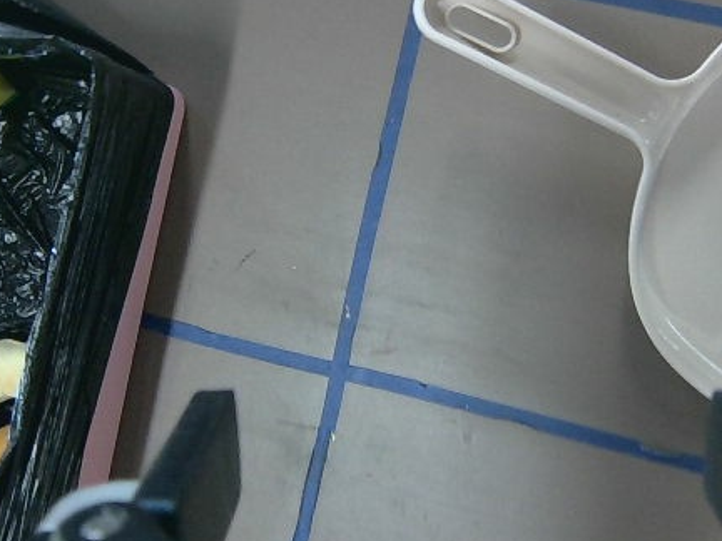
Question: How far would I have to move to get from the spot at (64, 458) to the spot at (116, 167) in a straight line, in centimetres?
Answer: around 16.4 cm

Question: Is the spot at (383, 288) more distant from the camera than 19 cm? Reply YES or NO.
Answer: YES

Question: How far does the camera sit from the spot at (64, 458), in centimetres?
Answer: around 44.4 cm

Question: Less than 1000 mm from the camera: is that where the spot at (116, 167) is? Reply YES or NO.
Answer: YES

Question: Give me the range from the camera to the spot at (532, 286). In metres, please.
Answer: around 0.423 m

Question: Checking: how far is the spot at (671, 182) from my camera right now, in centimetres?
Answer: around 40.5 cm

